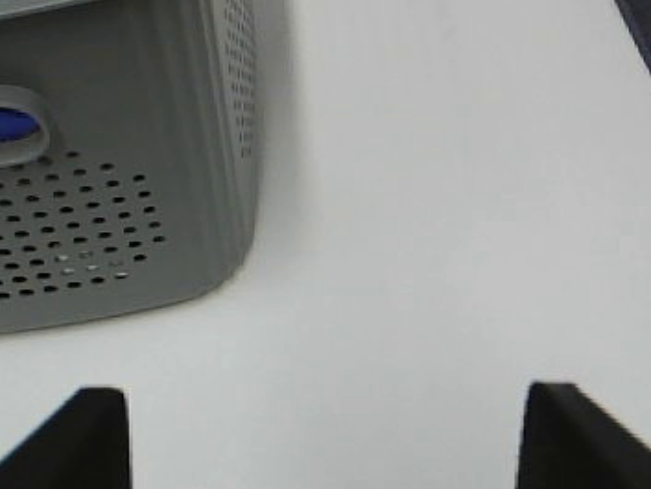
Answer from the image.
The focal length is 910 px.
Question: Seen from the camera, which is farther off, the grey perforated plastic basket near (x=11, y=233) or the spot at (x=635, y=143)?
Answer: the spot at (x=635, y=143)

